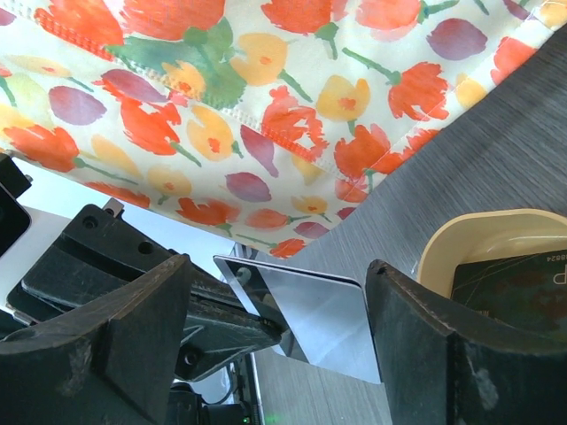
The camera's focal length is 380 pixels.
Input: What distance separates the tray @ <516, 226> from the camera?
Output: 191 millimeters
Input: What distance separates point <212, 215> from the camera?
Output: 240 millimeters
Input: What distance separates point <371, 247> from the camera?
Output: 345 millimeters
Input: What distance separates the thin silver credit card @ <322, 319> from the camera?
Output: 140 millimeters
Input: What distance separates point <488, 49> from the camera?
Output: 189 millimeters
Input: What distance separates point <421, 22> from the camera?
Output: 173 millimeters
